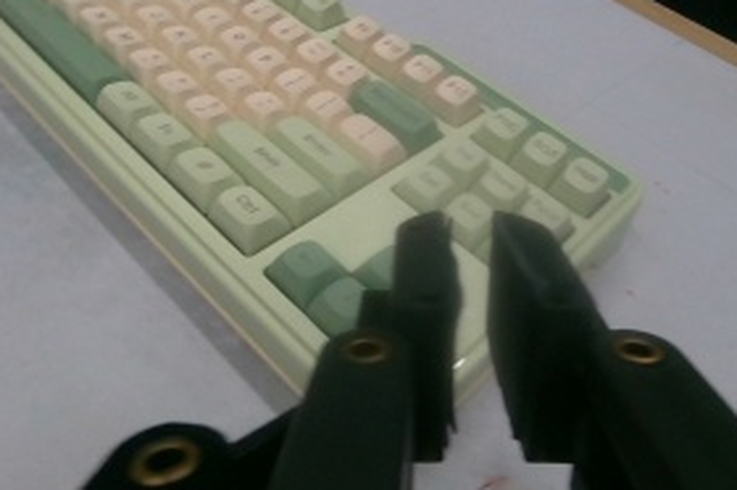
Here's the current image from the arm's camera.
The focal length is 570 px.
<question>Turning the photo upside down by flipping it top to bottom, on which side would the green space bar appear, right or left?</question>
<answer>Left</answer>
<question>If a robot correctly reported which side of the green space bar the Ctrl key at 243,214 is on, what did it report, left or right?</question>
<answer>Right</answer>
